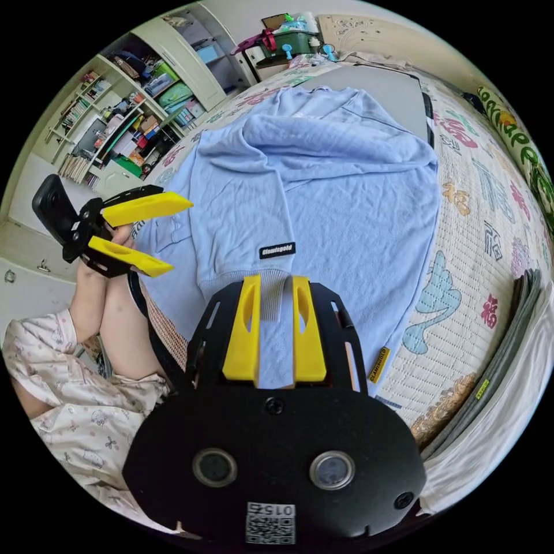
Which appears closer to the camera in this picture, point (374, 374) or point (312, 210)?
point (374, 374)

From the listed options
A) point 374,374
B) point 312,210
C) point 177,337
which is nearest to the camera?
point 374,374

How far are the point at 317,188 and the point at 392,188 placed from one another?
169 millimetres

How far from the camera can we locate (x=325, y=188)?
0.33m

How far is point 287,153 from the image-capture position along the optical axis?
36.8 cm

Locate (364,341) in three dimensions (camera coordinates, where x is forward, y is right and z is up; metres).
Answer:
(0.262, 0.158, -0.108)

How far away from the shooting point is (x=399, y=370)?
25.3 cm

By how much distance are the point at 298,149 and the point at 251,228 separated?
0.25 m

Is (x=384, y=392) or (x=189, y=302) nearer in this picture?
(x=384, y=392)

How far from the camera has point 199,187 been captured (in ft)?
1.54

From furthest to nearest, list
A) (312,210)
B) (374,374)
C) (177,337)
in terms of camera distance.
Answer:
(177,337) > (312,210) > (374,374)

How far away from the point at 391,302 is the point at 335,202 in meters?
0.23

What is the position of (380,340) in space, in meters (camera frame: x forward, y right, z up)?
(0.255, 0.190, -0.106)

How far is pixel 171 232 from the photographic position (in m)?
0.48

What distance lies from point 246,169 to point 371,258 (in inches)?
15.88

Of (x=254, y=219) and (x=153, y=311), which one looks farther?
(x=153, y=311)

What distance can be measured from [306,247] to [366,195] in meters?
0.18

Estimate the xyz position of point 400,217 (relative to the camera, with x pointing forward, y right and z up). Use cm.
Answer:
(25.7, 24.6, 13.0)

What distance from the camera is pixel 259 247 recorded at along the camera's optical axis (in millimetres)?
350

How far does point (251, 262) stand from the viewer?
348 mm

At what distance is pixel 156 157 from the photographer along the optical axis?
248.6 centimetres

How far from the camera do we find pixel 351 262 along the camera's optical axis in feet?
0.94

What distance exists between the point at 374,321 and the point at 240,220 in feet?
1.21
